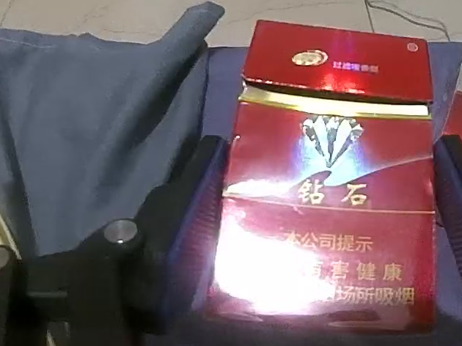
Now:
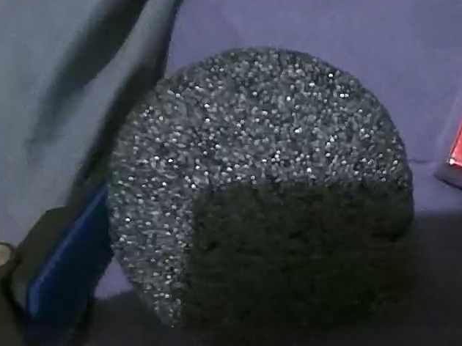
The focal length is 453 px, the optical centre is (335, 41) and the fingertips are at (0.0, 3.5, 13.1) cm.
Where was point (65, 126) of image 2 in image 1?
[130, 173]
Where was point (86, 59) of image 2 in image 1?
[144, 123]
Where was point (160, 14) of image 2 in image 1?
[198, 92]
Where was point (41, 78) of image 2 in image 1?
[107, 134]
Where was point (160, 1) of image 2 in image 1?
[196, 81]
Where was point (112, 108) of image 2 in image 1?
[174, 159]
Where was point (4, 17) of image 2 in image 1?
[44, 78]
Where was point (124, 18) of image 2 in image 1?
[168, 93]
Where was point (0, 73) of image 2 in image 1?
[46, 125]
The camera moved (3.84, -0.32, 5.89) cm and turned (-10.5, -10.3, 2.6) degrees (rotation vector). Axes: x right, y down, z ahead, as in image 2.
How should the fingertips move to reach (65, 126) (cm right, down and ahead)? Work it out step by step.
Same point in image 1: (130, 173)
Lens distortion: too large to triangulate
Depth ~ 13.6 cm
Right of the camera ~ -9.4 cm
Down from the camera ~ 3.0 cm
Offset = (right, down, depth) - fingertips = (-9.4, 3.0, 13.6) - (0.0, 3.5, 13.1) = (-9.4, -0.5, 0.5) cm
Between the fingers? no
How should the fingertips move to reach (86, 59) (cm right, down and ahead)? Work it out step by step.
Same point in image 1: (144, 123)
Lens distortion: too large to triangulate
Depth ~ 14.2 cm
Right of the camera ~ -8.7 cm
Down from the camera ~ 0.7 cm
Offset = (right, down, depth) - fingertips = (-8.7, 0.7, 14.2) - (0.0, 3.5, 13.1) = (-8.7, -2.8, 1.1) cm
Between the fingers? no
